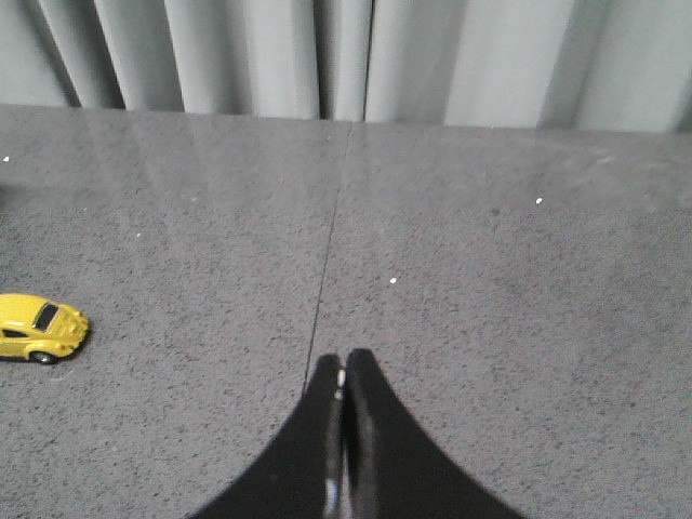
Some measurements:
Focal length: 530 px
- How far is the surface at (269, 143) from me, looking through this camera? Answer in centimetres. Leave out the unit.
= 66.8
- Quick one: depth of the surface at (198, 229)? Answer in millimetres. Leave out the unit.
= 537
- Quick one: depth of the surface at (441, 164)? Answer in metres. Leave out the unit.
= 0.628
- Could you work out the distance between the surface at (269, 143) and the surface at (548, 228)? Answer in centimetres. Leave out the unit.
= 34.4
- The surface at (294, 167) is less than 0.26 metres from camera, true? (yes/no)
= no
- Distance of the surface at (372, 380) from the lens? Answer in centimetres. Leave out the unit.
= 9.8
